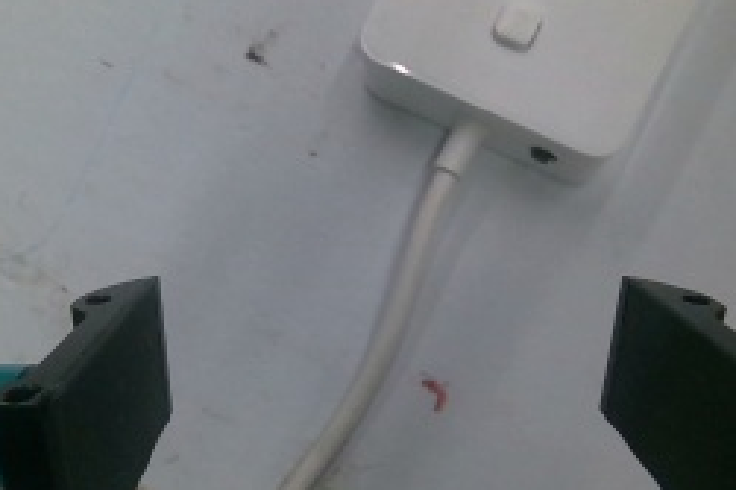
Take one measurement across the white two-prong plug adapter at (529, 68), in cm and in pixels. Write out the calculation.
Real size ~ 8.5 cm
Edge pixels: (370, 68), (664, 68)
Size in pixels = 664 - 370 = 294 px
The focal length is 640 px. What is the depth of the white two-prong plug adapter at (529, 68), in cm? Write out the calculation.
Distance = focal length * real size / size in pixels = 640 * 8.5 / 294 = 18.5 cm
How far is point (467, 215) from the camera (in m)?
0.214
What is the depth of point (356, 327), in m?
0.217
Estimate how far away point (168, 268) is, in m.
0.229
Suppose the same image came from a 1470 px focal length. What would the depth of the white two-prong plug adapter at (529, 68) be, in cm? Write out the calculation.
Distance = focal length * real size / size in pixels = 1470 * 8.5 / 294 = 42.5 cm
